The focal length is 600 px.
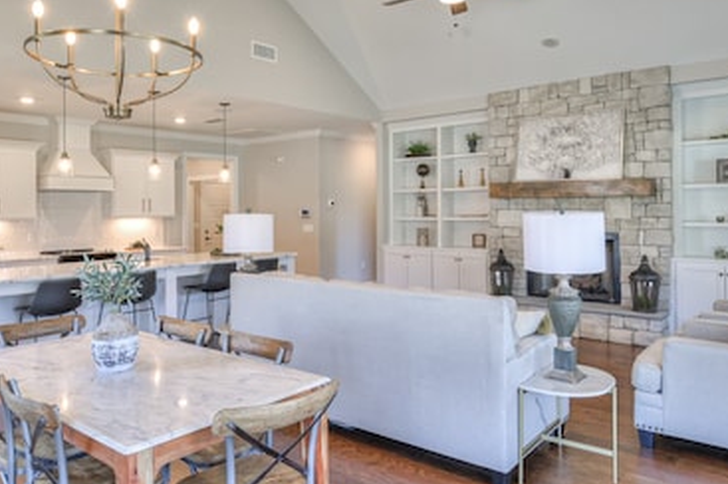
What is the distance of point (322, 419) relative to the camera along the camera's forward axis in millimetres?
2188

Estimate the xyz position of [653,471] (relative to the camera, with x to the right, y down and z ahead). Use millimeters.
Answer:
(1561, 1241, 3472)

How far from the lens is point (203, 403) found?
6.84 ft

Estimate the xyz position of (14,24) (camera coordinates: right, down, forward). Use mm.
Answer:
(-2850, -1771, 4555)

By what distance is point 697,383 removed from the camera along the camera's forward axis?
3.60 m

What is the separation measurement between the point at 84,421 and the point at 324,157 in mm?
7725

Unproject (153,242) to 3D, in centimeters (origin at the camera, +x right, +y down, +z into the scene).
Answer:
(-326, 1, 895)

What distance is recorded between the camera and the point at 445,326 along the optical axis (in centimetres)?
329

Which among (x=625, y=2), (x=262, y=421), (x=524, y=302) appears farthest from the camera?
(x=524, y=302)

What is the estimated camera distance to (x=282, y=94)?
22.6 feet

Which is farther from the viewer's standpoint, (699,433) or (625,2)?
(625,2)

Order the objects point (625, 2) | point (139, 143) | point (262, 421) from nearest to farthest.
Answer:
point (262, 421)
point (625, 2)
point (139, 143)

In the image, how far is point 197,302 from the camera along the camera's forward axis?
6.46 metres

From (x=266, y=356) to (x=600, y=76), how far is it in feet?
18.4

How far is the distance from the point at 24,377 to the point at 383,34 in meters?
5.87

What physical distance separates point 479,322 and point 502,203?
15.2ft

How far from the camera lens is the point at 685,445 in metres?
3.83

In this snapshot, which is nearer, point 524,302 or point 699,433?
point 699,433

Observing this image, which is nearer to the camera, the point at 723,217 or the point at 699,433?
the point at 699,433

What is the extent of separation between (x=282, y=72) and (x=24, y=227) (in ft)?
13.0

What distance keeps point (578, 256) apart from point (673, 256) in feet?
13.6

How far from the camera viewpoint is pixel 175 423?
6.23 ft

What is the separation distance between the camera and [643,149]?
6.63m
